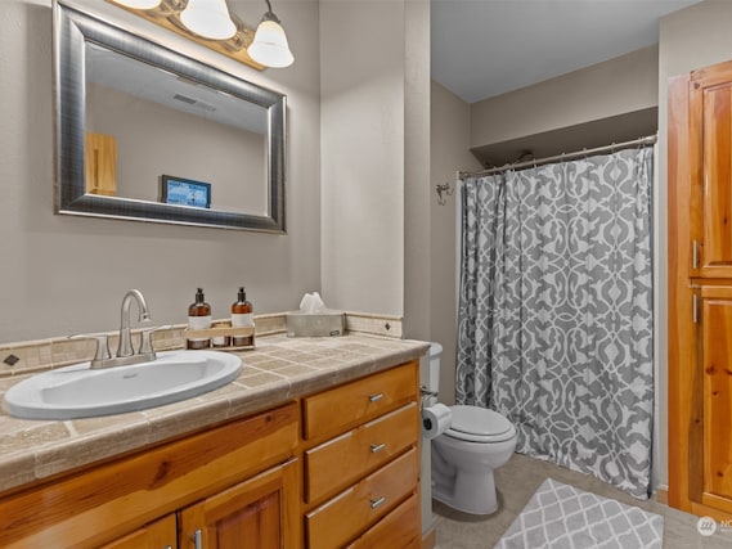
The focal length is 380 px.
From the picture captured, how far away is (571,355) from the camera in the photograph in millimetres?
2324

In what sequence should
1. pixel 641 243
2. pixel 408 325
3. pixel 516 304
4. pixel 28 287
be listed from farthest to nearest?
pixel 516 304 > pixel 641 243 > pixel 408 325 > pixel 28 287

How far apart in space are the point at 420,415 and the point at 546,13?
2110 millimetres

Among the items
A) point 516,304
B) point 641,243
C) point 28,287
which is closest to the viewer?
point 28,287

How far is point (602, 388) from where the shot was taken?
2203 millimetres

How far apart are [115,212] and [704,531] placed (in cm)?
277

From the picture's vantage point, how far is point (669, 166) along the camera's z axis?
1886mm

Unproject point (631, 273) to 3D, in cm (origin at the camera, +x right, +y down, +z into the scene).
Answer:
(147, -1, 207)

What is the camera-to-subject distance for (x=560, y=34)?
2.13 m

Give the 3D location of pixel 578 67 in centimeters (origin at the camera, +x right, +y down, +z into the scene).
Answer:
(138, -134, 244)

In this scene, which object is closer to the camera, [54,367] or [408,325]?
[54,367]

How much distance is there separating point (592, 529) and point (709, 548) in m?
0.46

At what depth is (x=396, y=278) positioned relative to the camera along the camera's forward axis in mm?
1622

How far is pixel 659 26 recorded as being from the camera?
6.52ft

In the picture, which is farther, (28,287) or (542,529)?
(542,529)

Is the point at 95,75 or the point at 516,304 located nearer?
the point at 95,75

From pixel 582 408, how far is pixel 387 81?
84.1 inches

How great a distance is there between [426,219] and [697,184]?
135cm

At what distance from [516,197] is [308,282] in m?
1.56

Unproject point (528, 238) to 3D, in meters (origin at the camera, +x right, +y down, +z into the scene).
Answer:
(1.07, -0.24, 2.49)

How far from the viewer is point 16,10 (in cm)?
112

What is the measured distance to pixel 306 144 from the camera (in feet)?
6.06

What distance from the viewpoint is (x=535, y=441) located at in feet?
8.05
